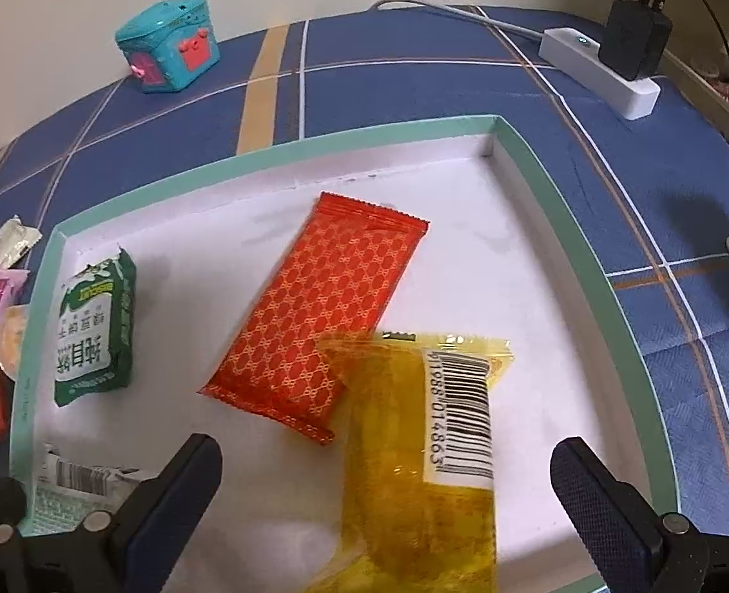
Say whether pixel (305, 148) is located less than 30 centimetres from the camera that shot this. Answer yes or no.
yes

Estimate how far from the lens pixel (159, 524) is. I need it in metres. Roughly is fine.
0.07

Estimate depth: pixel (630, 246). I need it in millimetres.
189

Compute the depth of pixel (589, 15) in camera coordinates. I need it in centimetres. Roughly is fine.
37

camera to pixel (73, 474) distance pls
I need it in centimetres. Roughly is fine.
12

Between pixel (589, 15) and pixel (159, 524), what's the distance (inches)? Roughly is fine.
25

